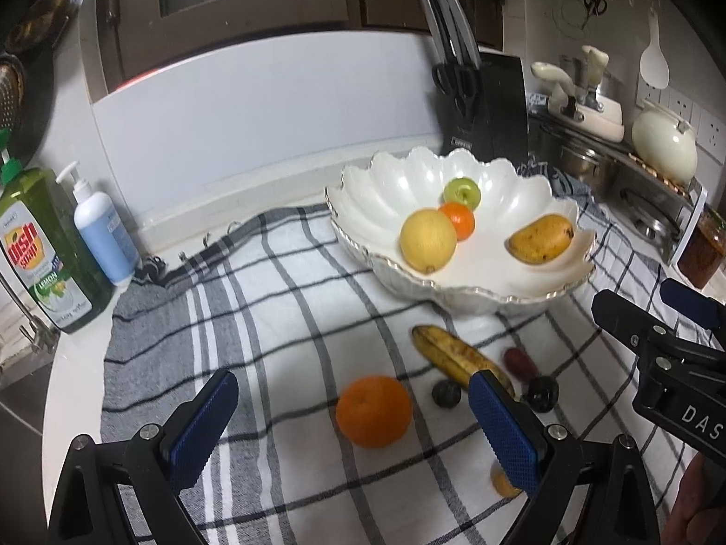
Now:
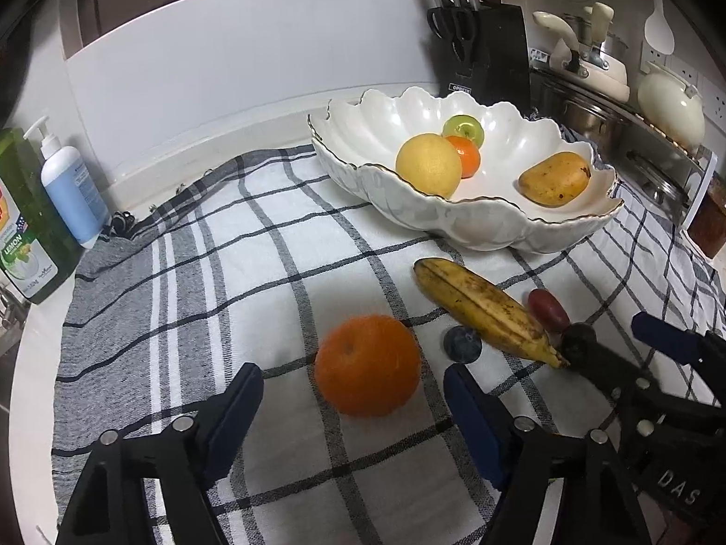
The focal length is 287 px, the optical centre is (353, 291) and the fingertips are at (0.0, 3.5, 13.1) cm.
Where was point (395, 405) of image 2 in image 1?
[393, 438]
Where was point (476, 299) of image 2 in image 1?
[458, 361]
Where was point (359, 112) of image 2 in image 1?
[369, 178]
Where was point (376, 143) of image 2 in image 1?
[385, 207]
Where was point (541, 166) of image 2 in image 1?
[528, 229]
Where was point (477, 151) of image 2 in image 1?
[472, 215]
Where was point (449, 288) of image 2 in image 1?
[437, 351]
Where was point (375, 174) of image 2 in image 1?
[379, 263]
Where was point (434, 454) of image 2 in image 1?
[421, 473]
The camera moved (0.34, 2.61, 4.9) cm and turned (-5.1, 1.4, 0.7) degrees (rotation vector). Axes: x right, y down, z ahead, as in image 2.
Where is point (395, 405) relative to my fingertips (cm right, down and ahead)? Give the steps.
In image 1: (393, 438)
Lens distortion: too large to triangulate
Depth ~ 11.2 cm
Right of the camera ~ 1.7 cm
Down from the camera ~ 4.7 cm
Offset = (right, down, depth) - fingertips = (1.7, 4.7, 11.2) - (0.0, 3.5, 13.1) = (1.7, 1.2, -1.9) cm
Between the fingers? yes
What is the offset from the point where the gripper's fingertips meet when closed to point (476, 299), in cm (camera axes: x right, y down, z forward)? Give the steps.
In image 1: (458, 361)
Lens distortion: too large to triangulate
Depth ~ 14.1 cm
Right of the camera ~ 6.5 cm
Down from the camera ~ 0.5 cm
Offset = (right, down, depth) - fingertips = (6.5, 0.5, 14.1) - (0.0, 3.5, 13.1) = (6.5, -3.0, 1.0) cm
Between the fingers? no
